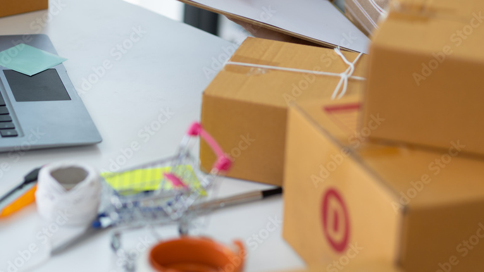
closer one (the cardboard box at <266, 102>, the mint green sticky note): cardboard box
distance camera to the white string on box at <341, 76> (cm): 94.8
